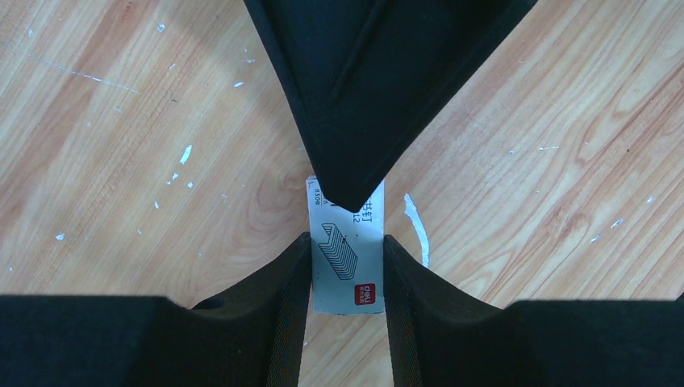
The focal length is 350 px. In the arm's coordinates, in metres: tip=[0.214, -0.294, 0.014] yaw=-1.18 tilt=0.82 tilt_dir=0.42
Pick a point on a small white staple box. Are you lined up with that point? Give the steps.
Small white staple box: pixel (346, 279)
Going straight down, the gripper lands at: (346, 240)
Gap right in the image ≈ 0.001 m
Gap up in the image ≈ -0.013 m
Image right, in the arm's axes = (cos(yaw), sin(yaw)) = (cos(-1.18), sin(-1.18)) = (0.381, -0.925)
Image up, in the arm's axes = (-sin(yaw), cos(yaw)) = (0.925, 0.381)
Move = gap right * image right + gap up * image up = 0.001 * (0.381, -0.925) + (-0.013) * (0.925, 0.381) = (-0.012, -0.006) m
Goal = tip + move = (0.214, -0.294) + (-0.012, -0.006) = (0.202, -0.300) m
Length of the move = sqrt((-0.012)^2 + (-0.006)^2) = 0.013 m
Lined up (within 0.02 m)? 0.013 < 0.02, so yes
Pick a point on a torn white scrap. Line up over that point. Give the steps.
Torn white scrap: pixel (417, 230)
Going straight down, the gripper lands at: (346, 240)
Gap right in the image ≈ 0.031 m
Gap up in the image ≈ 0.005 m
Image right, in the arm's axes = (cos(yaw), sin(yaw)) = (cos(-1.18), sin(-1.18)) = (0.381, -0.925)
Image up, in the arm's axes = (-sin(yaw), cos(yaw)) = (0.925, 0.381)
Move = gap right * image right + gap up * image up = 0.031 * (0.381, -0.925) + 0.005 * (0.925, 0.381) = (0.016, -0.027) m
Goal = tip + move = (0.214, -0.294) + (0.016, -0.027) = (0.230, -0.321) m
Length of the move = sqrt(0.016^2 + (-0.027)^2) = 0.031 m
Lined up before the move (within 0.02 m)? 0.031 >= 0.02, so no
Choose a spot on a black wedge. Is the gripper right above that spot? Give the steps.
Black wedge: pixel (364, 96)
Going straight down, the gripper lands at: (346, 240)
Gap right in the image ≈ 0.006 m
Gap up in the image ≈ 0.047 m
Image right, in the arm's axes = (cos(yaw), sin(yaw)) = (cos(-1.18), sin(-1.18)) = (0.381, -0.925)
Image up, in the arm's axes = (-sin(yaw), cos(yaw)) = (0.925, 0.381)
Move = gap right * image right + gap up * image up = 0.006 * (0.381, -0.925) + 0.047 * (0.925, 0.381) = (0.046, 0.012) m
Goal = tip + move = (0.214, -0.294) + (0.046, 0.012) = (0.260, -0.282) m
Length of the move = sqrt(0.046^2 + 0.012^2) = 0.048 m
Lined up (within 0.02 m)? 0.048 >= 0.02, so no
